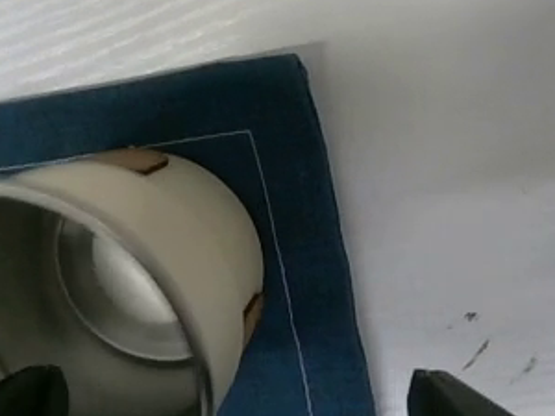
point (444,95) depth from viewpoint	18.7 cm
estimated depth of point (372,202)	19.5 cm
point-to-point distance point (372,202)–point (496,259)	3.6 cm
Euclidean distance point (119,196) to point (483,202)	9.9 cm
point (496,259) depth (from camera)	19.3 cm
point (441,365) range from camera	20.2 cm
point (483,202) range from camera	19.1 cm
